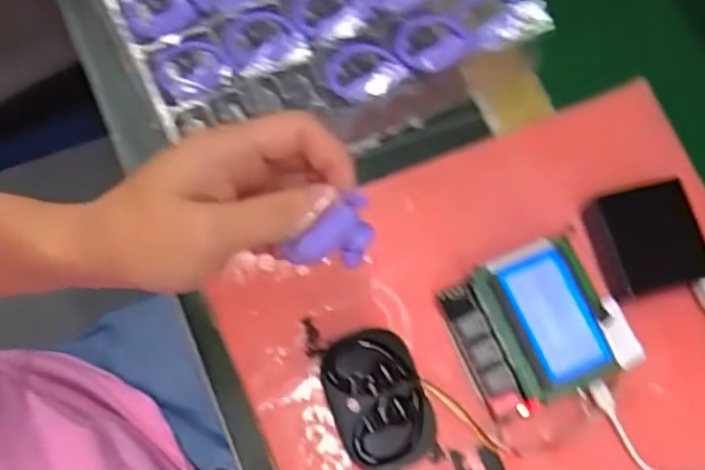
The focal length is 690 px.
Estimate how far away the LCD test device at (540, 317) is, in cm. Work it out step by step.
Edge pixels: (471, 380), (618, 308)
True span ≈ 10.3 cm
Apparent span = √((618 - 471)² + (380 - 308)²) = 164 px
Depth = focal length × true span / apparent span = 690 × 10.3 / 164 = 43.3 cm
